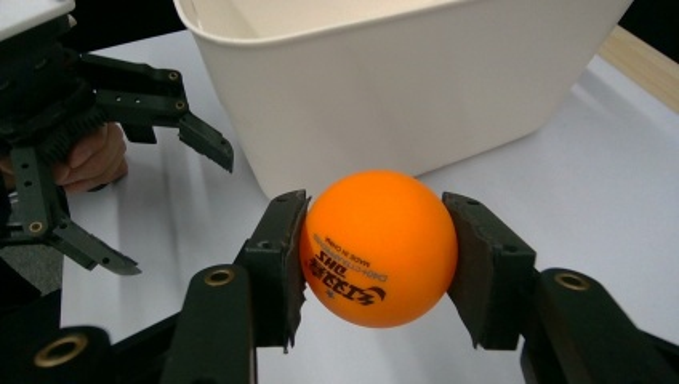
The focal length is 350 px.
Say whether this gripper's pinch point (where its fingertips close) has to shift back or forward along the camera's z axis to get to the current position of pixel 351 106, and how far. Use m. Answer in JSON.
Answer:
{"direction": "forward", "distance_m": 0.062}

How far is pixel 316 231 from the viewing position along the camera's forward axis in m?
0.068

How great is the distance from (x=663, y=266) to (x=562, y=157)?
0.099 meters

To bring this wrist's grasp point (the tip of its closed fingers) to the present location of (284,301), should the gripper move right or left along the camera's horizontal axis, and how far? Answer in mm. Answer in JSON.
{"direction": "left", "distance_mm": 20}

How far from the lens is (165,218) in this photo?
0.264m

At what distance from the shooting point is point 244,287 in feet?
0.201

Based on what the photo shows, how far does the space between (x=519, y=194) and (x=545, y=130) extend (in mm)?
76

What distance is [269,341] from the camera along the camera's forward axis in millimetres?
70

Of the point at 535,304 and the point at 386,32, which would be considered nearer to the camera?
the point at 535,304

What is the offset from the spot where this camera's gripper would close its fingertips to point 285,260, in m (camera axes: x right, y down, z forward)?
(-0.019, 0.006, -0.046)

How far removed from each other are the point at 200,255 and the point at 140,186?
87 mm

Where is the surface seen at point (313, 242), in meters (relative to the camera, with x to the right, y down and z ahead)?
(-0.005, 0.010, 0.068)

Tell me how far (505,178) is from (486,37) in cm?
13.8

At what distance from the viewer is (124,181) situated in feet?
0.929

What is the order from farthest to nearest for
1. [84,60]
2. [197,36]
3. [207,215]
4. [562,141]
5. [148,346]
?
[562,141], [207,215], [84,60], [197,36], [148,346]

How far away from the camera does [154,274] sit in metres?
0.239

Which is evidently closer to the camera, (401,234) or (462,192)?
(401,234)

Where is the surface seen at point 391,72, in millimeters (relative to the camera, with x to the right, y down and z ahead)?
(25, -56, 164)

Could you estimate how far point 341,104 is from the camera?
171mm

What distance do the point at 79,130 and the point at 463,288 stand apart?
0.226 m

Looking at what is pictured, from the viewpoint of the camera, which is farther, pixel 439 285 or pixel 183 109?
pixel 183 109

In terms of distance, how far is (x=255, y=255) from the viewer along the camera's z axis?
0.067 metres

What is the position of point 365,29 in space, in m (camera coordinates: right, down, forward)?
(0.011, -0.065, 0.138)

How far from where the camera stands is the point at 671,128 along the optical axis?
0.974 ft

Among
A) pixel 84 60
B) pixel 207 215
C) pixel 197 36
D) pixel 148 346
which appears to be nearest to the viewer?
pixel 148 346

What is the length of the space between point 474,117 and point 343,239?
0.630 ft

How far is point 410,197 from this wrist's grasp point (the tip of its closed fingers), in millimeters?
43
